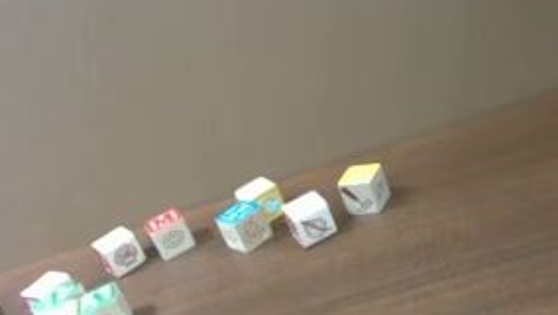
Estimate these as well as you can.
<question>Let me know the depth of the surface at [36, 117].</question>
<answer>Measured from the camera, the surface at [36, 117] is 63.3 cm away.</answer>
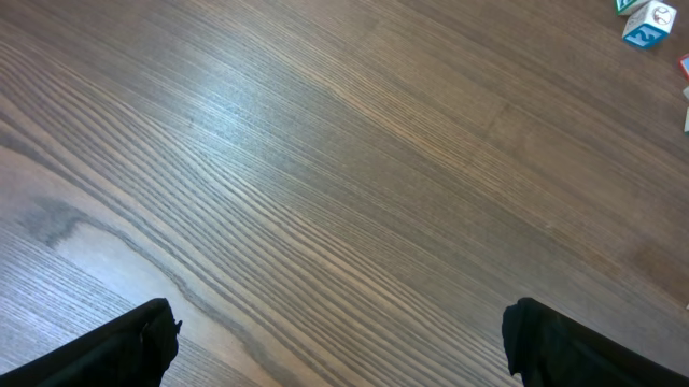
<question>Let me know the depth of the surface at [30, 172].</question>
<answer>Measured from the camera, the surface at [30, 172] is 32.7 cm away.</answer>
